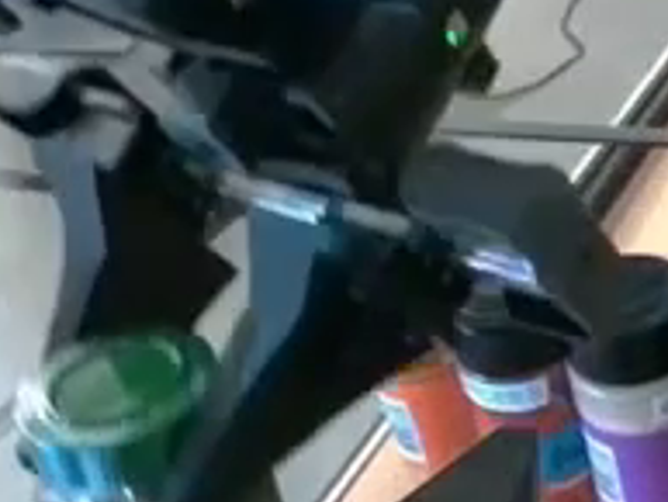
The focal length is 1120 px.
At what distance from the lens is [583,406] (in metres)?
0.369

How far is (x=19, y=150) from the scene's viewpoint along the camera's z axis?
3.236 m

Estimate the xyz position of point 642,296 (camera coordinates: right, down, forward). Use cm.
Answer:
(9.8, 1.4, 34.8)

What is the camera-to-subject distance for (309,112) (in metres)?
0.248

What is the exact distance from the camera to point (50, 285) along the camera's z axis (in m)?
2.582

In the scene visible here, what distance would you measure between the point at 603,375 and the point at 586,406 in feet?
0.067

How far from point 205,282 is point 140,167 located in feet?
0.124

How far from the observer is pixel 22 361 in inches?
93.02

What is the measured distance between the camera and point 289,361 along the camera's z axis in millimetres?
252

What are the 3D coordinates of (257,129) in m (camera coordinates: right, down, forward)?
(-0.015, -0.027, 0.258)

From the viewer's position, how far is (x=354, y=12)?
251mm

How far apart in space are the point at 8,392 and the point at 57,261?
449mm

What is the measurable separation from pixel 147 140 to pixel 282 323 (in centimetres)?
7.2

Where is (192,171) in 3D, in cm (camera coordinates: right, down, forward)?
(-3.5, -2.0, 30.4)

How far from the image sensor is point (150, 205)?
29.7 centimetres

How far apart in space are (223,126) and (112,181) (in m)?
0.040

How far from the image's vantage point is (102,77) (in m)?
0.300
